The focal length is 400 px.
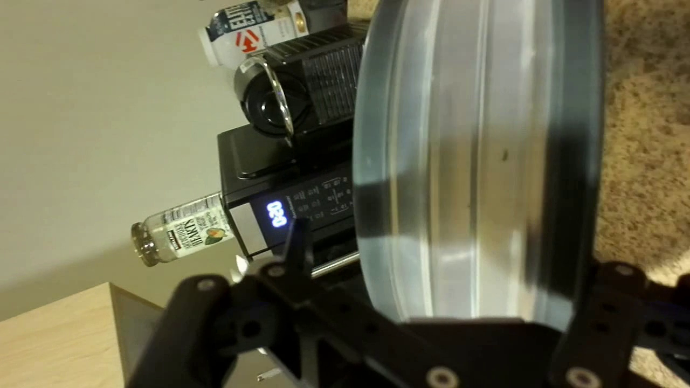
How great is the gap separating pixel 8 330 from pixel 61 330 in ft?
0.352

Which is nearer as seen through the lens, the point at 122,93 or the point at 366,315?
the point at 366,315

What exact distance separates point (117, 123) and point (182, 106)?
19.2 centimetres

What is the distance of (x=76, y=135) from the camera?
115.9 cm

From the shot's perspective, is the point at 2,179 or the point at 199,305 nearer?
the point at 199,305

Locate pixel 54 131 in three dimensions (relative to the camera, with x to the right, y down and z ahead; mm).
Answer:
(-852, -185, 1151)

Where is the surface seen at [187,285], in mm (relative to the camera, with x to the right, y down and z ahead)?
(-43, 25, 107)

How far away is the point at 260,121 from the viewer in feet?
1.720

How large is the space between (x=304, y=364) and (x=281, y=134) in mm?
456

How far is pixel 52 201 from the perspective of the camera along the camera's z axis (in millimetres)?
1095

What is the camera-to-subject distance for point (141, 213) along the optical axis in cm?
112.8

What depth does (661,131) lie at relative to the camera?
251 millimetres

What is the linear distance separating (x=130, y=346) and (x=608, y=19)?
83.8cm

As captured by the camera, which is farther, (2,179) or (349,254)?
(2,179)

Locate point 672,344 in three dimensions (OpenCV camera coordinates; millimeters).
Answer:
(92, 43, 113)

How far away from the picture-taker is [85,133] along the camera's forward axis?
3.826 feet

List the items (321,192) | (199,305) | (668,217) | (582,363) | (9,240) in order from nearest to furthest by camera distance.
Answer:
(582,363) < (199,305) < (668,217) < (321,192) < (9,240)

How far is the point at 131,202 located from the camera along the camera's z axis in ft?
3.711

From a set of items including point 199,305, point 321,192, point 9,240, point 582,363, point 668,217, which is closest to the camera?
point 582,363

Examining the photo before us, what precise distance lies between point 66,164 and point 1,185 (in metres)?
0.163

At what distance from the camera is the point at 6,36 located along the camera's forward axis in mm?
1181

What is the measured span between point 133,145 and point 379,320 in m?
1.284

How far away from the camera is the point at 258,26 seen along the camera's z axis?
1163 millimetres
